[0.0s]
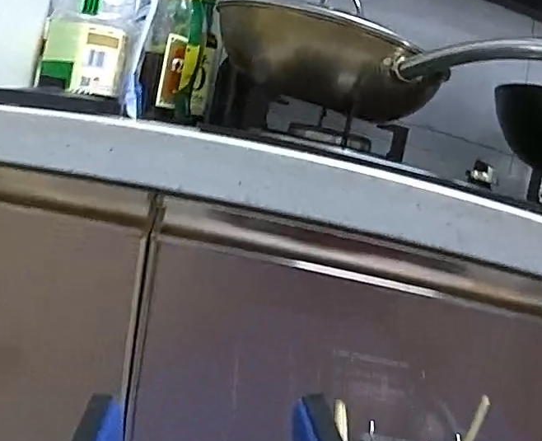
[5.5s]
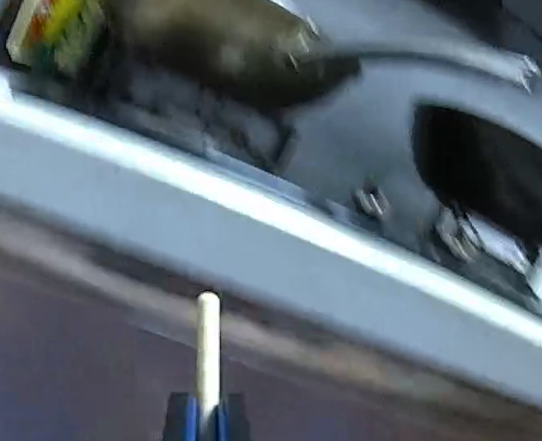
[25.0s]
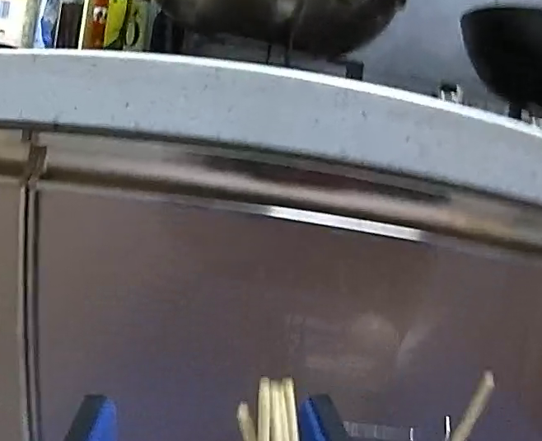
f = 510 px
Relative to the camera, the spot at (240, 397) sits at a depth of 32 centimetres.
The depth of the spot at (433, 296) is 31 centimetres.
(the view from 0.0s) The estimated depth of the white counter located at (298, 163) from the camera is 36 centimetres.
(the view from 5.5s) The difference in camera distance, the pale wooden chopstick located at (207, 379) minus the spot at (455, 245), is -51 centimetres.
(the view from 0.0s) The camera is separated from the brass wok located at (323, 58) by 57 centimetres.
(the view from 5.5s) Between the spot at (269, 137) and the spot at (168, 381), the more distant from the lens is the spot at (269, 137).
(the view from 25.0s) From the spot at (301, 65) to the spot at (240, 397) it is 41 centimetres.
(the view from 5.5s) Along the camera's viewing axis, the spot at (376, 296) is 28 centimetres out.
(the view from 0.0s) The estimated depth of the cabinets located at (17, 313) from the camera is 39 centimetres.
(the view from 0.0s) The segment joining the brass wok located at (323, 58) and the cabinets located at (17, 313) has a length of 42 centimetres.
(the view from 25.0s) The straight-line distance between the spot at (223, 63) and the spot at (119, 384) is 21 centimetres.
